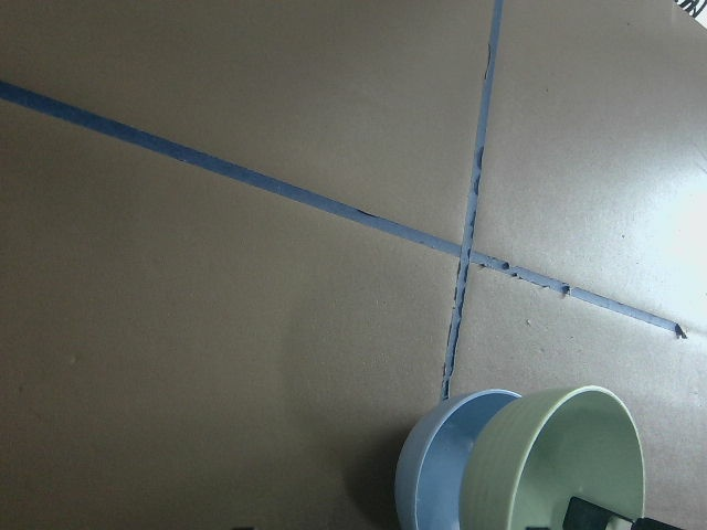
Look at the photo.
How far into the scene is the spot at (464, 119), counting from the camera? Give it in inches. Roughly is fine.

17

How far into the scene is the spot at (213, 214), counting from the camera? Give it in inches. Roughly is fine.

13

How far into the scene is the spot at (382, 155), counting from the camera? Give it in inches. Roughly is fine.

16

How far into the scene is the spot at (94, 381), counting from the camera? Give it in inches. Roughly is fine.

11

How far into the scene is the spot at (40, 165), counting from the camera? Give it in inches. Roughly is fine.

11

How far into the scene is the spot at (289, 125), counting from the camera? Give it in inches. Roughly is fine.

14

I want to know how far the spot at (52, 186) is from the camera. Give it in inches. Roughly is fine.

11

